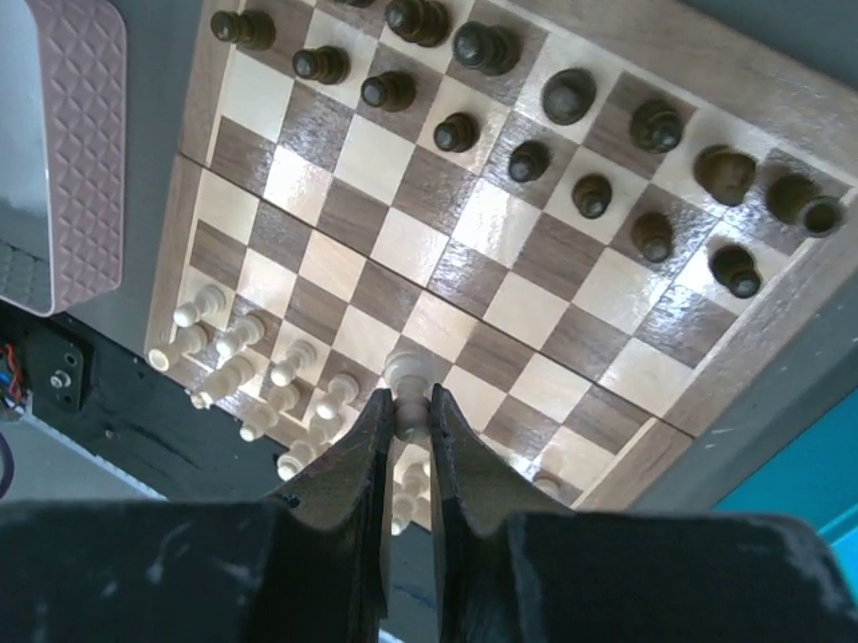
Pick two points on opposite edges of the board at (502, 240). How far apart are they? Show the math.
Physical size ≈ 28.0 cm
Opposite edges: (176, 169), (772, 299)
Apparent size = √((772 - 176)² + (299 - 169)²) = 610 px
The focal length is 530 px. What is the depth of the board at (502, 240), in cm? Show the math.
Distance = focal length × physical size / apparent size = 530 × 28.0 / 610 = 24.3 cm
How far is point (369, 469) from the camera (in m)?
0.089
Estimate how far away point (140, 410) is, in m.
0.387
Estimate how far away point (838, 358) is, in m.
0.234
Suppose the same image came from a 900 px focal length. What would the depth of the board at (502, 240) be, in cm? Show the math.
Distance = focal length × physical size / apparent size = 900 × 28.0 / 610 = 41.3 cm
